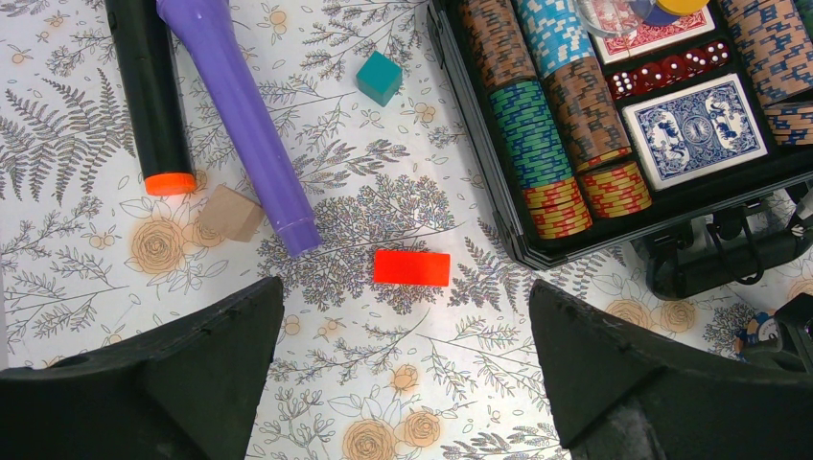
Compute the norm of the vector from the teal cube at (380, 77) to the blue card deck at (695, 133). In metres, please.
0.235 metres
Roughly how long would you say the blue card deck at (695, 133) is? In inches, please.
3.6 inches
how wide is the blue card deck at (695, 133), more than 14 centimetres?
no
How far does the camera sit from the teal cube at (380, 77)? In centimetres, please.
30.1 centimetres
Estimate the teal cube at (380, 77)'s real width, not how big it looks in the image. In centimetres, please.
3.0 centimetres
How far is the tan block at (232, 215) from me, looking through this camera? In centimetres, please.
28.7 centimetres
